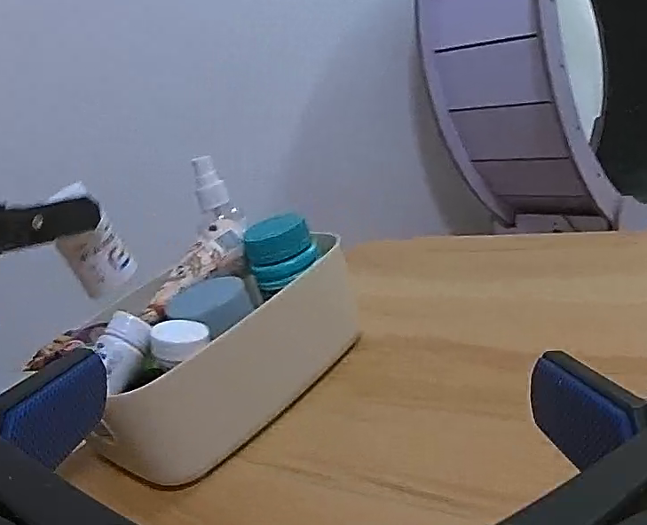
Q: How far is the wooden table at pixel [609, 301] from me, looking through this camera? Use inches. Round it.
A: 15 inches
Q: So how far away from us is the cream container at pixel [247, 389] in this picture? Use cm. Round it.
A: 37 centimeters
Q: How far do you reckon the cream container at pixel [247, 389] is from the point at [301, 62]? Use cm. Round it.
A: 90 centimeters
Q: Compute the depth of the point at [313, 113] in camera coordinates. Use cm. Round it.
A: 119 centimeters
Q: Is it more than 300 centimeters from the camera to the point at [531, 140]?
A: no
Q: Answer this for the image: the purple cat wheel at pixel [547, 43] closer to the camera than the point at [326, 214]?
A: yes
